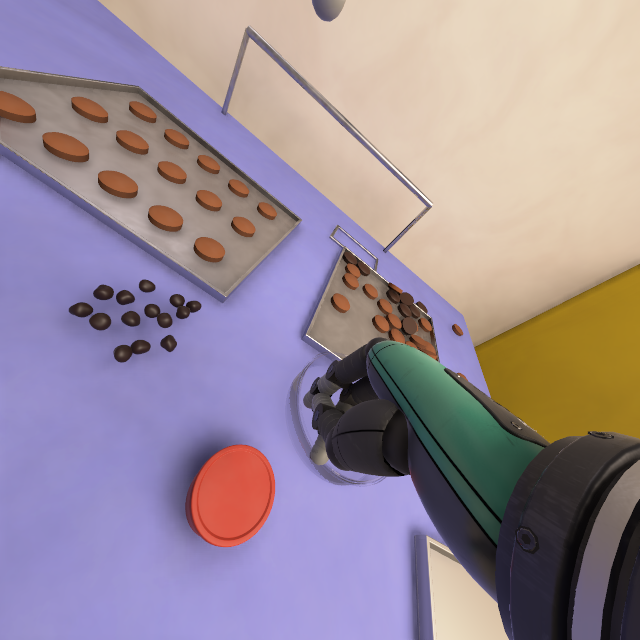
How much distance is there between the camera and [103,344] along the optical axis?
1.076 ft

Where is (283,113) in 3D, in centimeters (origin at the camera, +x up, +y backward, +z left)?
(97.5, -115.8, 17.2)

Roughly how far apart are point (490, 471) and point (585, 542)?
0.063 ft

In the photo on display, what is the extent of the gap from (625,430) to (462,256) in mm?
943

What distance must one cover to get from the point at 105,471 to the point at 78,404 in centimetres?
8.3

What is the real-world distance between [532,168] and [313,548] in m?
1.529

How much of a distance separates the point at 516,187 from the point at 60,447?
5.331 feet

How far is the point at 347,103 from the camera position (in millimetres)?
1081

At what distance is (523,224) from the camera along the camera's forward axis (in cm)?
119.6

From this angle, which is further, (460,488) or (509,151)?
(509,151)

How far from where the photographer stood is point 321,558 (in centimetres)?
33.4

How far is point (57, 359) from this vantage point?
293mm

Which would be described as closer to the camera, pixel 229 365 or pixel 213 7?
pixel 229 365

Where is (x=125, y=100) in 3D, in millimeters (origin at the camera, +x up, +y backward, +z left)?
(589, -658, 522)

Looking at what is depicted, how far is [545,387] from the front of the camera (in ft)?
3.919

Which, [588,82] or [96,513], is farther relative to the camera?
[588,82]

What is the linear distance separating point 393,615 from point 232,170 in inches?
41.74

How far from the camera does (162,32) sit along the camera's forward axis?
108.6 centimetres

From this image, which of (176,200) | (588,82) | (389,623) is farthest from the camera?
(588,82)

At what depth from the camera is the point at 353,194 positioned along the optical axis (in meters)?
1.297

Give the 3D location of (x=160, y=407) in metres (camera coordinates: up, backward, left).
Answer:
(-0.116, -0.325, 0.211)

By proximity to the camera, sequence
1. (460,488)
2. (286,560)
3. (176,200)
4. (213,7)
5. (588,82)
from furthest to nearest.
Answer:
(213,7) > (588,82) > (176,200) > (286,560) > (460,488)

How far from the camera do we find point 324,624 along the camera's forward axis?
0.975 ft
